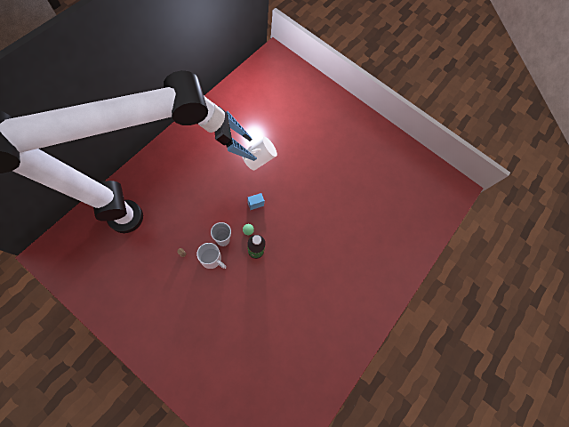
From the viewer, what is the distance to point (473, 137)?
7.706 feet

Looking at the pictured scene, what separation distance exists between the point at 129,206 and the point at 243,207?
1.355 feet

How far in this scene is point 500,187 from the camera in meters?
2.24

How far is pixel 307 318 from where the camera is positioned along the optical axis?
122.9 centimetres

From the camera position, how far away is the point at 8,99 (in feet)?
2.88

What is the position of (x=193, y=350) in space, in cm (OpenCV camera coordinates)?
(-31.0, 46.4, 115.8)

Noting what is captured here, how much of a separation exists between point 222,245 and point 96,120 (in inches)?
24.87

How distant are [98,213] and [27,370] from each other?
1.16 meters

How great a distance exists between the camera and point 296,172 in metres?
1.42

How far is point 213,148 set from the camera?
4.651 feet

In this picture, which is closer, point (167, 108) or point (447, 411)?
point (167, 108)

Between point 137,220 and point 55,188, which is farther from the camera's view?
point 137,220

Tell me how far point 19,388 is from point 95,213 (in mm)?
1190

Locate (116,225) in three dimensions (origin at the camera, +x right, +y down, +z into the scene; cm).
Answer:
(-60.9, 4.4, 123.8)

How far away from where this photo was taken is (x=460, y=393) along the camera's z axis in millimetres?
1796

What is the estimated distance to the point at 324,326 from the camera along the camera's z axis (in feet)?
4.01

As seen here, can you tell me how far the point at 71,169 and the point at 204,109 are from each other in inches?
15.50

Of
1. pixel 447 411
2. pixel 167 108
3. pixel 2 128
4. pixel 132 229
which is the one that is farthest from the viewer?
pixel 447 411

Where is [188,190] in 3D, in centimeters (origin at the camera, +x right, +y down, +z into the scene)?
(-38.1, -9.0, 134.5)

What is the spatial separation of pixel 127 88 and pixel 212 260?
67.2cm

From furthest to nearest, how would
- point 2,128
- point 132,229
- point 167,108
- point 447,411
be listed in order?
point 447,411 → point 132,229 → point 167,108 → point 2,128

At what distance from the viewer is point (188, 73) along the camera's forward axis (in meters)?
0.89
